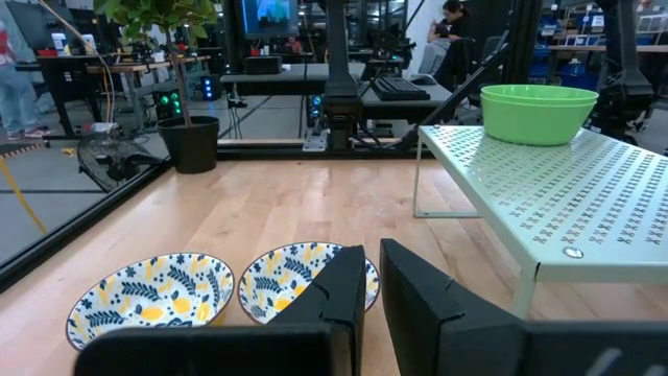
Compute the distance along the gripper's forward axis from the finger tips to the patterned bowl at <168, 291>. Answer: 17.1 cm
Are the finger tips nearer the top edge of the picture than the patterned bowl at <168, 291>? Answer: yes
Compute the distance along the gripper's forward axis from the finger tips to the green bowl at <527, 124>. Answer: 26.2 cm
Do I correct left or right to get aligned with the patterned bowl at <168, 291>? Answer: left
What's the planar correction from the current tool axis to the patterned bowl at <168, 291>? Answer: left: 17.1 cm, down: 14.4 cm
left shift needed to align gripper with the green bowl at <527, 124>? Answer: no
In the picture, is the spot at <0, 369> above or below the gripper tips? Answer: below
